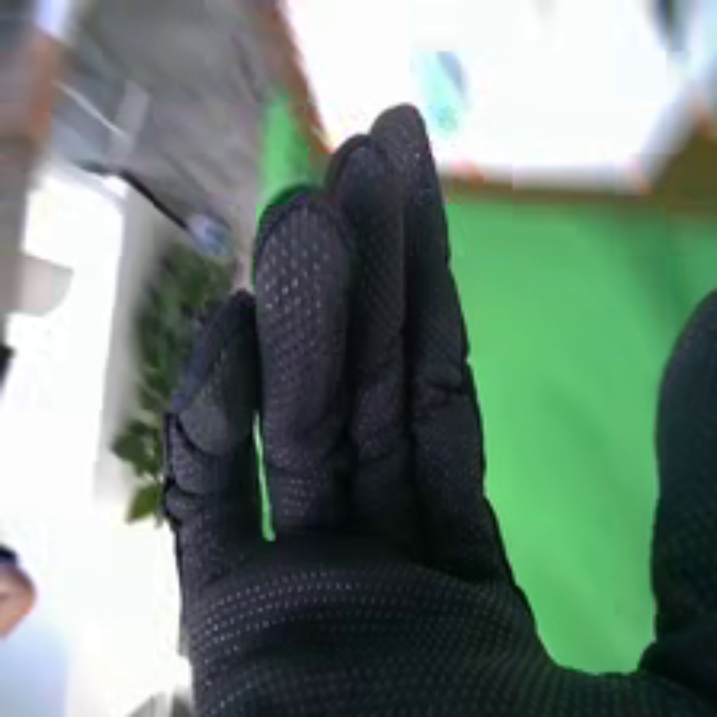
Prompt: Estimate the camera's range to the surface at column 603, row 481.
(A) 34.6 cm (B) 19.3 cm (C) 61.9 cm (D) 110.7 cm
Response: (D)

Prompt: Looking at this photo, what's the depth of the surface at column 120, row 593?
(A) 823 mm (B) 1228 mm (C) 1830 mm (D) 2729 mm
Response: (D)

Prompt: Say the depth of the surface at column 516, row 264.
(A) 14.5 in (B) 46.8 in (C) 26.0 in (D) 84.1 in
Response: (B)

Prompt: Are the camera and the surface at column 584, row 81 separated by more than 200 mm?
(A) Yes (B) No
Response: (A)

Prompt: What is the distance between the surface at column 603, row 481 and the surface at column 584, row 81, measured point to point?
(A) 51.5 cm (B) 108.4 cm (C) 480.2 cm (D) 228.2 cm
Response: (B)

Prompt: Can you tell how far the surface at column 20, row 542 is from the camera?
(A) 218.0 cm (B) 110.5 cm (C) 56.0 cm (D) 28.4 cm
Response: (A)

